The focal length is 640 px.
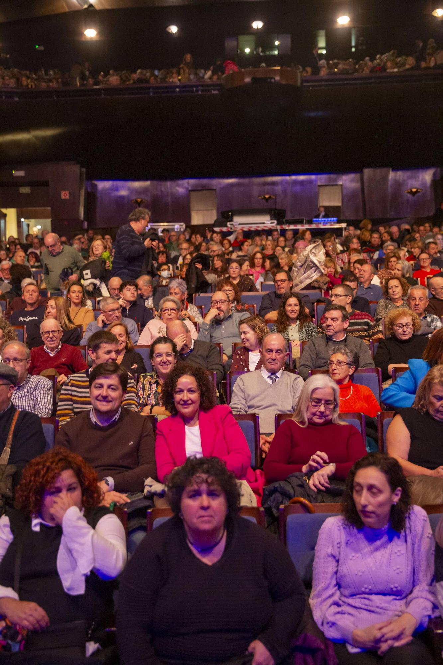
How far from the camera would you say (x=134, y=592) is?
1649mm

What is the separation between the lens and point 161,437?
2.62 metres

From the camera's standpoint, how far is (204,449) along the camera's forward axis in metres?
2.59

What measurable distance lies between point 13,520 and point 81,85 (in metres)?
12.2

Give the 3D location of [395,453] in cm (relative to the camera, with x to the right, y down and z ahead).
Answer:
(67, 47, 247)

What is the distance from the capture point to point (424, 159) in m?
13.9

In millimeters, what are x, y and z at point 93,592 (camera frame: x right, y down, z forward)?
(-372, 752, 1851)

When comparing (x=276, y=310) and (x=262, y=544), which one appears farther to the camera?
(x=276, y=310)

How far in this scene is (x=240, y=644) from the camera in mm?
1666

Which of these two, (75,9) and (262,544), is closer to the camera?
(262,544)

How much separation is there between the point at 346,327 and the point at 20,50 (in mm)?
12781

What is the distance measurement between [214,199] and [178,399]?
13214 millimetres

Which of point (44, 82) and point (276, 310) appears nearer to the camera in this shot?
point (276, 310)

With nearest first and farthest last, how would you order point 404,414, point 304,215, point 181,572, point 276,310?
point 181,572, point 404,414, point 276,310, point 304,215

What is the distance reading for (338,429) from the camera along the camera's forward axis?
2621 millimetres

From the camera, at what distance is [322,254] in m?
6.05

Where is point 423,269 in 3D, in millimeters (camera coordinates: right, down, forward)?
(2076, -643, 6562)

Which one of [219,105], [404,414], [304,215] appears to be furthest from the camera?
[304,215]

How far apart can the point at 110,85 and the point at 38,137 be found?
1.85 m

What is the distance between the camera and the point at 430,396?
8.11ft

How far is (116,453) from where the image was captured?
2.53 meters

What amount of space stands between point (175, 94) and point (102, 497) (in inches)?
462

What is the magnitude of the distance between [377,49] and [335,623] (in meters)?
14.4
